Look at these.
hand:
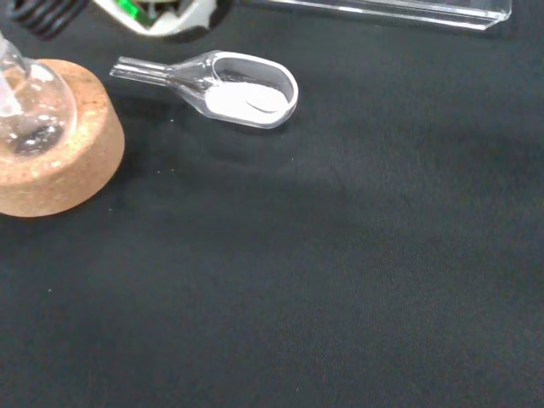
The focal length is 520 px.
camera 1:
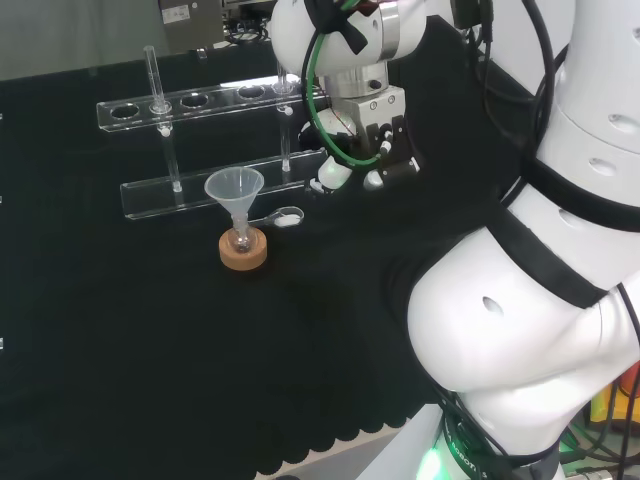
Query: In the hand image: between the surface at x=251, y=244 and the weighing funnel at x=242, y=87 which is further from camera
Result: The weighing funnel at x=242, y=87
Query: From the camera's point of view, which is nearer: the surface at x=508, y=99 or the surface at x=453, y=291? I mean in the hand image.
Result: The surface at x=453, y=291
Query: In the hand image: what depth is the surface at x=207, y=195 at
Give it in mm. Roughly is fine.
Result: Approximately 259 mm
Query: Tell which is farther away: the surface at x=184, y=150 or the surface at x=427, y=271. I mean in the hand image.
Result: The surface at x=184, y=150
